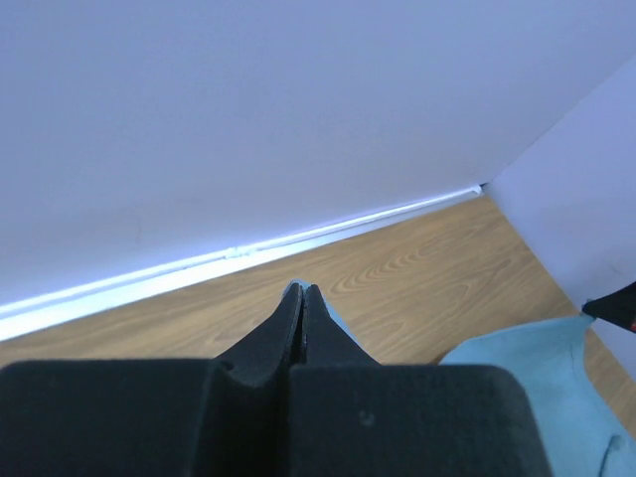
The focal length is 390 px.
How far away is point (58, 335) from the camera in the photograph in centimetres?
34.8

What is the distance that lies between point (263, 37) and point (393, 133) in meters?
0.215

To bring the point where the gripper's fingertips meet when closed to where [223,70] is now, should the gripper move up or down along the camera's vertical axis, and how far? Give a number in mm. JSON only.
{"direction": "up", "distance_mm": 123}

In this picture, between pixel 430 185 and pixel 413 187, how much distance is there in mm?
47

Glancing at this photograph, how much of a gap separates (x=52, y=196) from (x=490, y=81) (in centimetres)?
41.7

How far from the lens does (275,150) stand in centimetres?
33.4

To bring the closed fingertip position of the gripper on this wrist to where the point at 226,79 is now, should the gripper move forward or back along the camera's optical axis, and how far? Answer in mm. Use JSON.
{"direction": "forward", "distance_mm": 91}

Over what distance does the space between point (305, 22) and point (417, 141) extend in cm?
25.7

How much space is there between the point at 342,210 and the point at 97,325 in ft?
1.039

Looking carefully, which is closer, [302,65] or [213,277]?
[302,65]

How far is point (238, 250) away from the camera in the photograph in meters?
0.466

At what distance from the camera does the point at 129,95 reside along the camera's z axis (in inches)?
8.56

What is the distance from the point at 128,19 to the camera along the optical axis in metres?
0.181

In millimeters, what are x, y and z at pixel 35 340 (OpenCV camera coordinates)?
(-252, 86, 339)

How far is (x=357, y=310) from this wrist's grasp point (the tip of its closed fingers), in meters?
0.351

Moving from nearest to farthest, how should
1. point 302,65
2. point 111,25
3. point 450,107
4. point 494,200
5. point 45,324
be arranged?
point 111,25
point 302,65
point 45,324
point 450,107
point 494,200

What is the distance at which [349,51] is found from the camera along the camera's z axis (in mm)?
270

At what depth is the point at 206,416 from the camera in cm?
3.5

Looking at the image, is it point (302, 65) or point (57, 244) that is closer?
point (302, 65)

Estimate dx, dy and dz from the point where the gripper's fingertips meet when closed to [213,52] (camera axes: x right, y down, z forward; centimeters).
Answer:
(-5.4, -12.7, 6.9)

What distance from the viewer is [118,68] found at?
0.199 m

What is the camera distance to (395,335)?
1.618 ft

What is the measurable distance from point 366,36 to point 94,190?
0.708 ft

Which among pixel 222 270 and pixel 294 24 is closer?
pixel 294 24

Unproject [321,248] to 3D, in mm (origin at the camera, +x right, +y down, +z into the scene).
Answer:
(1, 8, 519)

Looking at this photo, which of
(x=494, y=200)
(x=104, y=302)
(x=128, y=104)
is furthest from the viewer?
(x=494, y=200)

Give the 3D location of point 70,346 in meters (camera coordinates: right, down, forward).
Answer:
(-0.226, 0.093, 0.347)
